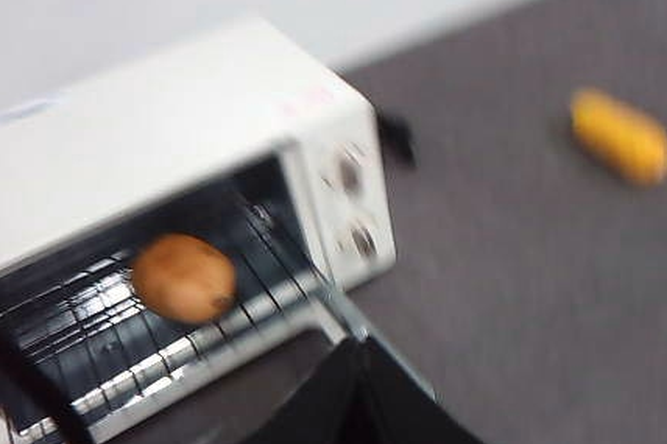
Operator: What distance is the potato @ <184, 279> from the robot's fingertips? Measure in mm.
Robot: Distance is 416 mm.
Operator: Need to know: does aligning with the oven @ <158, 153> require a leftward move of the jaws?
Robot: yes
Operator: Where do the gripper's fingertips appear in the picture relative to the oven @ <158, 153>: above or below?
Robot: The gripper's fingertips appear below the oven @ <158, 153> in the picture.
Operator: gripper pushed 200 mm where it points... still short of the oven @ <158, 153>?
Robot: yes
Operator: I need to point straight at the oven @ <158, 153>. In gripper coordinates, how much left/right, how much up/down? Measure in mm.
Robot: The gripper should go 145 mm left and 64 mm down.
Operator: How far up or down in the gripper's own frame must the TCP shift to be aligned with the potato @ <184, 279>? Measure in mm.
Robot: It's 154 mm down.
